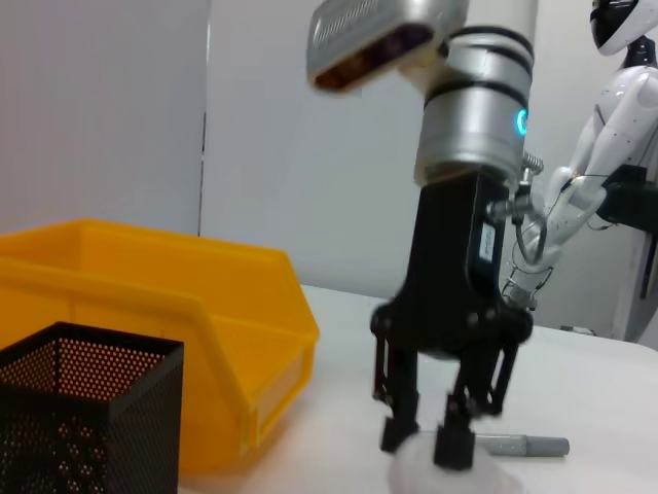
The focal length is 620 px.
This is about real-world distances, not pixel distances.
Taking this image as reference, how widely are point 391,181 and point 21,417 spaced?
620 millimetres

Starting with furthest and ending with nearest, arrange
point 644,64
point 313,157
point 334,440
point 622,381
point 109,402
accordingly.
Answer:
1. point 644,64
2. point 313,157
3. point 622,381
4. point 334,440
5. point 109,402

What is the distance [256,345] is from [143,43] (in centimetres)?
40.1

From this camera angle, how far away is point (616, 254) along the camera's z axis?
7.811 ft

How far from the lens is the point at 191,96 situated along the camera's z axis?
32.51 inches

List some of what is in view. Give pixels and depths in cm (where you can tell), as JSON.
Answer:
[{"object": "trash can", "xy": [155, 310], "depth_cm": 36.7}, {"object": "ball", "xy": [442, 477]}]

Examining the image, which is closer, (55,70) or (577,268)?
(55,70)

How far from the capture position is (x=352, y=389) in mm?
536

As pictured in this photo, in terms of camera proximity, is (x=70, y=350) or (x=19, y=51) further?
(x=19, y=51)

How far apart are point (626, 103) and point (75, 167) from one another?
5.168 ft

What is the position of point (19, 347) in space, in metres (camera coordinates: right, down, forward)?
(-0.142, 0.046, 0.296)

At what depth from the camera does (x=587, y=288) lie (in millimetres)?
2441

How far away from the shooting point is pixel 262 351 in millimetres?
487

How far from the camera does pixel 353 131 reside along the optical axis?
0.820 m

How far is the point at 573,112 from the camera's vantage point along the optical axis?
2361 millimetres

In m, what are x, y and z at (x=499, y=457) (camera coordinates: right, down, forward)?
(0.125, 0.148, 0.448)

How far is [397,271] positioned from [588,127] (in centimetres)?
146.2

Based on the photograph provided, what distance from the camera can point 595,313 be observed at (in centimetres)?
244.2
